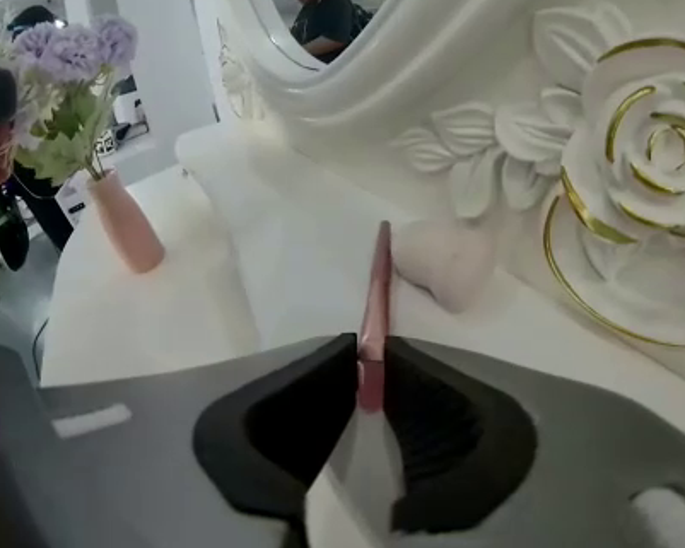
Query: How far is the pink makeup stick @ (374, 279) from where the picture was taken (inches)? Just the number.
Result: 5.5
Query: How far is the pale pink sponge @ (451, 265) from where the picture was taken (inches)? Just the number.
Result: 4.7
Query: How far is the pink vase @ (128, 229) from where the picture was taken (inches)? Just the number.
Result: 10.9
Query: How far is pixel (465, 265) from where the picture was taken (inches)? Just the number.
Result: 4.6
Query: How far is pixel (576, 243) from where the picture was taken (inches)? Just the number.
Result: 3.2
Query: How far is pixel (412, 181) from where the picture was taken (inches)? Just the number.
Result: 6.1
